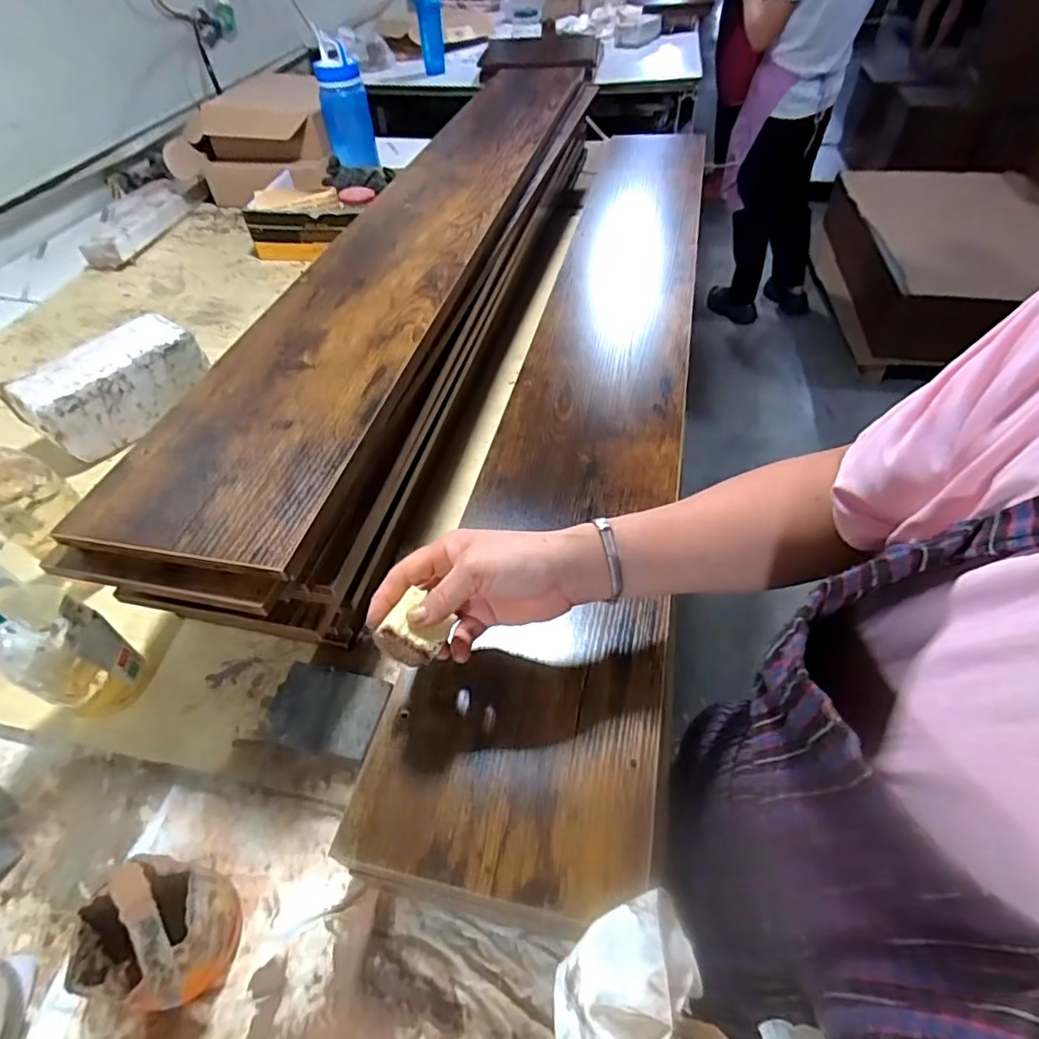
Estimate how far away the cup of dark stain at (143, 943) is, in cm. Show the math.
Endpoints: (76, 934), (241, 934)
Real size ≈ 11.3 cm
Size in pixels = 241 - 76 = 165 px
Focal length ≈ 580 px
Depth = focal length × real size / size in pixels = 580 × 11.3 / 165 = 39.7 cm
